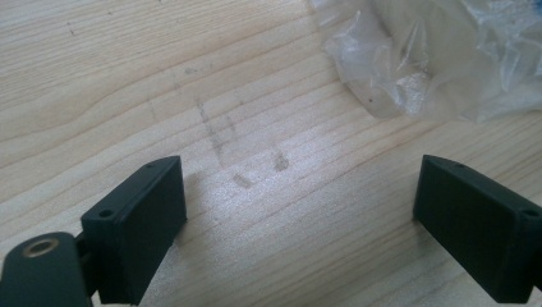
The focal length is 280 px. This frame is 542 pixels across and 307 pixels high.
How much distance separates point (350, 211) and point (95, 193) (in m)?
0.10

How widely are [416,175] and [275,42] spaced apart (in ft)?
0.27

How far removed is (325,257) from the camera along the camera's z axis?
0.325 feet

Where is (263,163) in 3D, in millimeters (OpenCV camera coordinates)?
(-2, 4, 109)

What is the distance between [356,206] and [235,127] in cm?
5.7

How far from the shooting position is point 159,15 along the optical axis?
0.13m

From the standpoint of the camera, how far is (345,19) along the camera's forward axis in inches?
5.15

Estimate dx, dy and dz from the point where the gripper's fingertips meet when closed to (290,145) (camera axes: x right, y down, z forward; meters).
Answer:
(-0.002, -0.010, -0.001)

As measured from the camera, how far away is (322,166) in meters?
0.11

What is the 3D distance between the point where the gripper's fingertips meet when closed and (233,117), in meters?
0.03

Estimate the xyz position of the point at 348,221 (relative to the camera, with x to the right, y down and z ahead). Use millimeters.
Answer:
(29, 26, 103)

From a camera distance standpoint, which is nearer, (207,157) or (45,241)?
(45,241)

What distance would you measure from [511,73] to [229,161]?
9.4cm

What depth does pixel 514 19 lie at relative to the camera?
7.3 centimetres

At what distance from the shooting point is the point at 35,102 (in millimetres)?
115

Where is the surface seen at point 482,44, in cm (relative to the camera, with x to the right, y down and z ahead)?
(5.9, -3.0, 7.6)

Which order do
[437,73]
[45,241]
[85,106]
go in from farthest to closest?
1. [85,106]
2. [437,73]
3. [45,241]

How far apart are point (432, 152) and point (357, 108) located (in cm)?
3.5

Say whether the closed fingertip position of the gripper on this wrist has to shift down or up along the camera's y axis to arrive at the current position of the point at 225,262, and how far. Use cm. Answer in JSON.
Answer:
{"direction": "down", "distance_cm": 3.2}

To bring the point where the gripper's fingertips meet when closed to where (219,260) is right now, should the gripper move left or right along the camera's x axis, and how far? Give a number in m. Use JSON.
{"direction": "left", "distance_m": 0.029}

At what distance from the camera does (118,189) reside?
0.07 m

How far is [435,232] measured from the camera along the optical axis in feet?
0.27

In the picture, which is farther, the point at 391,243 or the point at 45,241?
the point at 391,243

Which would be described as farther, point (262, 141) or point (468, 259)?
point (262, 141)

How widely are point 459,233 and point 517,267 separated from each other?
14mm

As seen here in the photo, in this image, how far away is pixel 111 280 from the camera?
6.1 centimetres

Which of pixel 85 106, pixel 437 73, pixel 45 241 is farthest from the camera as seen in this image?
pixel 85 106
